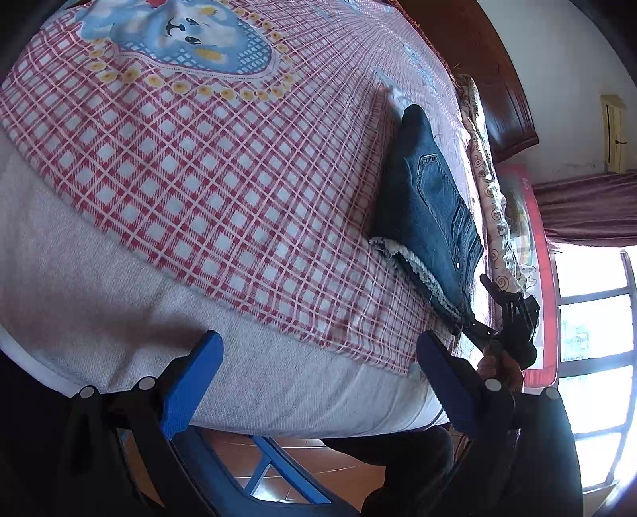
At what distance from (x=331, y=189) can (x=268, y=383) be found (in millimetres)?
124

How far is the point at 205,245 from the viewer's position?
96mm

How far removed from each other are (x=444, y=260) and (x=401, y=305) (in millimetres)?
66

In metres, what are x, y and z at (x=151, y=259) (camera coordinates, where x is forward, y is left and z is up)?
(0.079, 0.065, 0.003)

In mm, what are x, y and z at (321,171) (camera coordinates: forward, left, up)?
(153, -2, 63)

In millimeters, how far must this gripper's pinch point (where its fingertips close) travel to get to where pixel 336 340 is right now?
22

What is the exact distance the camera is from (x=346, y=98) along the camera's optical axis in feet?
0.624

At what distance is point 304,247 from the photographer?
0.446 feet

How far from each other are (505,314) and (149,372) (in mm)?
406

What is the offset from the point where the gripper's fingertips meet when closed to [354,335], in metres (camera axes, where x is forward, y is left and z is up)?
(0.028, -0.024, -0.011)

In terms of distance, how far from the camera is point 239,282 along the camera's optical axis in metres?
0.107

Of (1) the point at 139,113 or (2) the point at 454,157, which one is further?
(2) the point at 454,157

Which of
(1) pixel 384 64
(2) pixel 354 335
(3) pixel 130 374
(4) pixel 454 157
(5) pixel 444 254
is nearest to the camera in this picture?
(3) pixel 130 374

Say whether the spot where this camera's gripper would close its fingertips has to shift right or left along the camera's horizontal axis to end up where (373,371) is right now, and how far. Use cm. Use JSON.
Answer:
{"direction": "right", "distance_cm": 4.2}

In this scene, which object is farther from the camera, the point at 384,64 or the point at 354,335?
the point at 384,64

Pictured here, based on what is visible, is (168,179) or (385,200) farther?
(385,200)

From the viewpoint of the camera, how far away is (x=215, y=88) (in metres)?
0.100

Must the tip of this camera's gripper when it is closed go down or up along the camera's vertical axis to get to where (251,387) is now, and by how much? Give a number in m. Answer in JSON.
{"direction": "down", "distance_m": 0.023}

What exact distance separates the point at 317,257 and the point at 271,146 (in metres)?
0.070

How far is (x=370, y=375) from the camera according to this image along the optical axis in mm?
167

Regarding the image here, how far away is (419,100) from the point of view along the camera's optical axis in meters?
0.419

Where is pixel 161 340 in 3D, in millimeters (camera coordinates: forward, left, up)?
(80, 62, -29)

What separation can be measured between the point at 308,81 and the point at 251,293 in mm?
169

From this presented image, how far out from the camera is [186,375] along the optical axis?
67mm

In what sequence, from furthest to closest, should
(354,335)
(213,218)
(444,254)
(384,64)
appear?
(384,64), (444,254), (354,335), (213,218)

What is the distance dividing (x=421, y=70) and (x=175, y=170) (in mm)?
913

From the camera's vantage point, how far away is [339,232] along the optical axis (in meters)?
0.159
